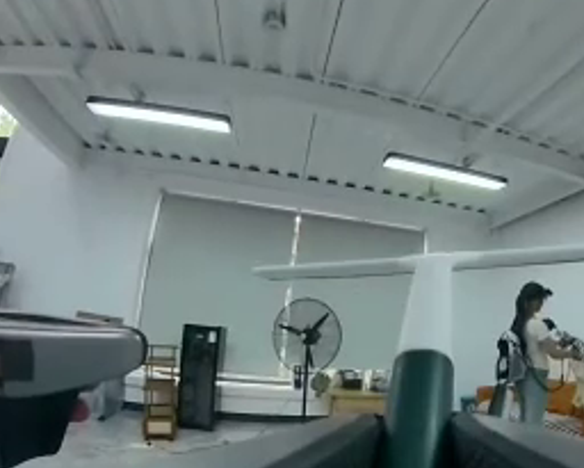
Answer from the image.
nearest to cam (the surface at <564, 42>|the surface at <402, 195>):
surface at <564, 42>
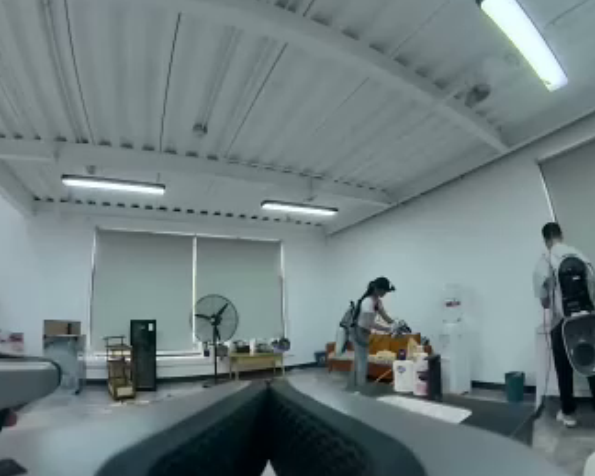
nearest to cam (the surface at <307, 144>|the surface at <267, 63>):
surface at <267, 63>
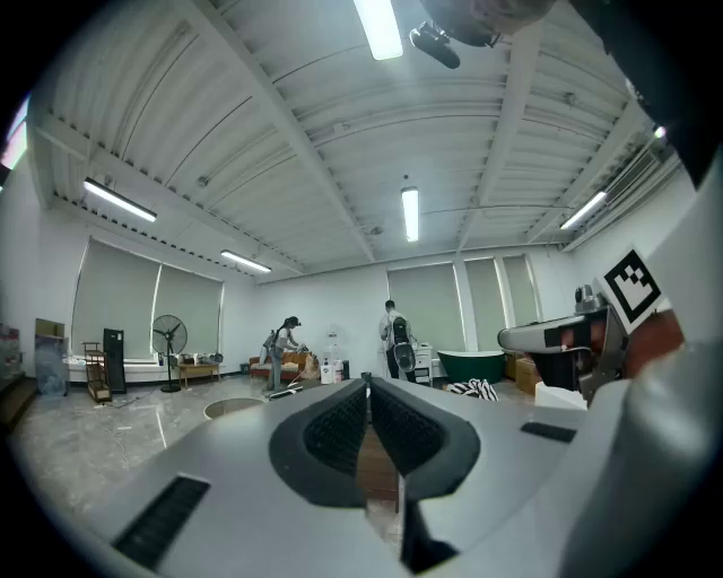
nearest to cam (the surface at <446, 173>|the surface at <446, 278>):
surface at <446, 173>
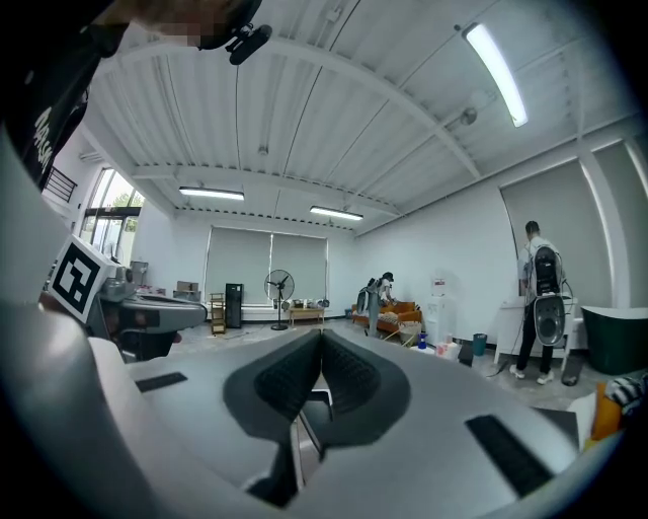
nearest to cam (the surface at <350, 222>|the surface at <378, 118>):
surface at <378, 118>
